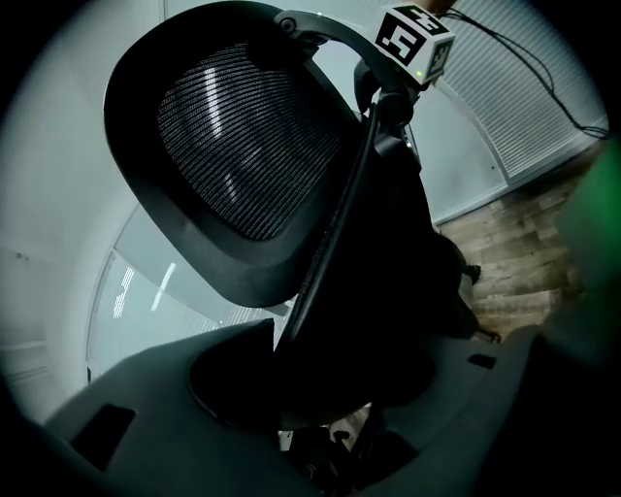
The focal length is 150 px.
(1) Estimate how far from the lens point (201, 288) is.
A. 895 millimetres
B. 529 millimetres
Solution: A.
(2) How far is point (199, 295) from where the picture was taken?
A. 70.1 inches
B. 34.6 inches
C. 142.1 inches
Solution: B.
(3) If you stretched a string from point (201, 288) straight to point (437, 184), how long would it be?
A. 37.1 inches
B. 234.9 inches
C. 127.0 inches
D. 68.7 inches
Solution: D.
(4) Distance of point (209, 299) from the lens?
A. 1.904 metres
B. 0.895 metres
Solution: B.
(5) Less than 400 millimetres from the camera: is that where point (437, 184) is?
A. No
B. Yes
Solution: A.
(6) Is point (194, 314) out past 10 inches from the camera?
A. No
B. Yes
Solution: B.
